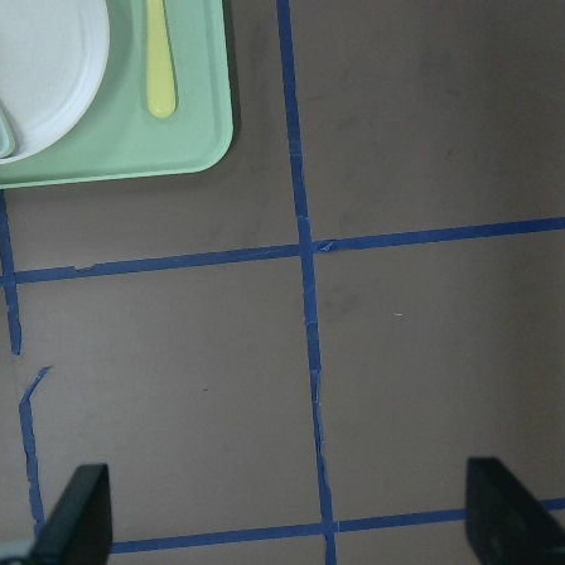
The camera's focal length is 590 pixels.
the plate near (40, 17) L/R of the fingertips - left
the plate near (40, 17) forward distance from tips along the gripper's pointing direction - 326 millimetres
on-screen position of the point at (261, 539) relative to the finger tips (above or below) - below
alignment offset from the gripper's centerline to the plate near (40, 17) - left 173 millimetres, then up 221 millimetres
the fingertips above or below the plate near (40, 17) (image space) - below
